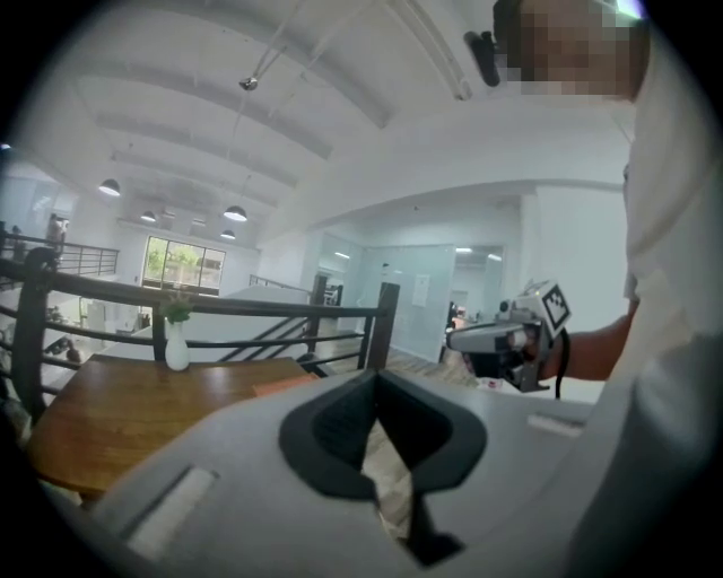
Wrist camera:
Looking from the camera, how much further away is pixel (251, 270) than pixel (271, 148) in m? Round it. Format: JSON
=> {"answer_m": 3.2}
please estimate depth for pixel (377, 282)
I need it in m. Round it. Format: JSON
=> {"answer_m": 4.5}
What's the distance to pixel (432, 181) from the camera position in m? Round it. Format: JSON
=> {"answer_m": 1.5}
Give me the range from the camera to pixel (240, 201). I need it in m. Round it. Format: JSON
=> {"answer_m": 4.7}
Report the depth value at pixel (506, 159). I need it in m. Round it. Format: JSON
=> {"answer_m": 1.0}
Could you tell me how far apart pixel (271, 148) and pixel (377, 282) really are in m? Round it. Format: JSON
=> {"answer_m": 4.1}
